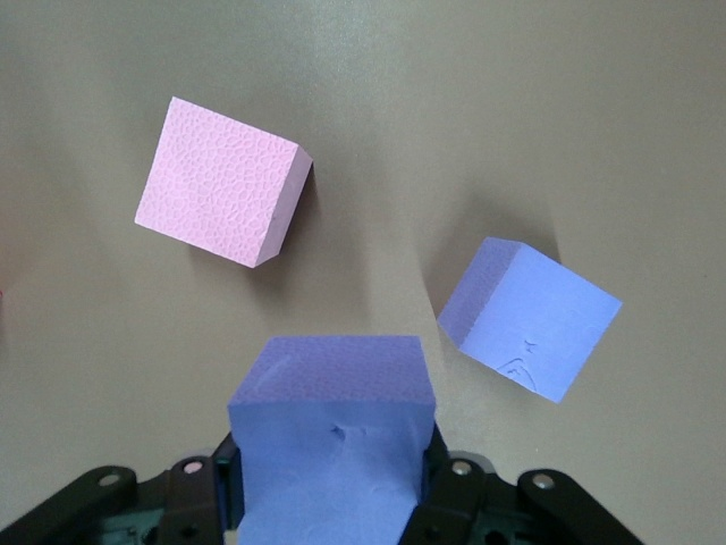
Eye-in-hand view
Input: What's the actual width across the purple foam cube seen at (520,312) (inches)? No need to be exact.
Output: It's about 3 in across.
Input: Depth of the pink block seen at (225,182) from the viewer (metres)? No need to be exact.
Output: Estimated at 0.20 m.
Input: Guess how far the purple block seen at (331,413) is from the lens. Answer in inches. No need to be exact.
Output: The depth is 5 in.
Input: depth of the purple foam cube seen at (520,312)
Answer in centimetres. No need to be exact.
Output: It's about 21 cm away.
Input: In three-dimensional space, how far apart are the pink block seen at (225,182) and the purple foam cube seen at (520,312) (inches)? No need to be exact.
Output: ~6 in
